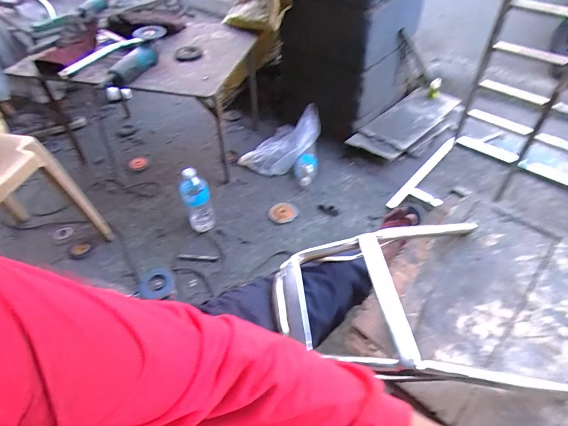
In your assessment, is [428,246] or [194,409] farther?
[428,246]

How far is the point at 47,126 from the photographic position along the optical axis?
66.59 inches

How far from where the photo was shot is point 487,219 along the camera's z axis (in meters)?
0.69

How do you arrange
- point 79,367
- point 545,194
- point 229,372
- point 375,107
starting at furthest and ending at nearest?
point 375,107
point 545,194
point 229,372
point 79,367

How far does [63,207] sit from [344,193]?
1.06 meters

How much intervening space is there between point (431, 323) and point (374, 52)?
0.98 m

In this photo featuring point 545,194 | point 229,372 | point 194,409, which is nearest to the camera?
point 194,409

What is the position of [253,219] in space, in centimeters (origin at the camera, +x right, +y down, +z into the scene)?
(-10.9, 2.4, 124.4)

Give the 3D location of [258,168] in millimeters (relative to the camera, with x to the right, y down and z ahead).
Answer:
(-105, -182, 1426)

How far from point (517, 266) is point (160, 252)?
100.4 centimetres

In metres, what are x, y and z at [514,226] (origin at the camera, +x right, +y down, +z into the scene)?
(0.445, 0.026, 0.674)

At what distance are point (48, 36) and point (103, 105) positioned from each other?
1.212ft

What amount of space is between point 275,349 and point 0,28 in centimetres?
260.2

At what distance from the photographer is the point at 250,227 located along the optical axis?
48.28 inches

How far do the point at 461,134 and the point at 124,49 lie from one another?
1.28 meters

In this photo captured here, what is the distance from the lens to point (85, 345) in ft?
0.64

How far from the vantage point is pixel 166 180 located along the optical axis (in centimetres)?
142.2

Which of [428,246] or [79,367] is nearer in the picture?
[79,367]

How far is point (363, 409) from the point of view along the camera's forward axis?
30.4cm

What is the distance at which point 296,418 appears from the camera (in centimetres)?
29.3

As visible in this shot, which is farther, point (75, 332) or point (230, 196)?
point (230, 196)

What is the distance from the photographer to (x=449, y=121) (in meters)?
1.43

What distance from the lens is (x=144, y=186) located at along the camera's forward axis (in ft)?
4.66
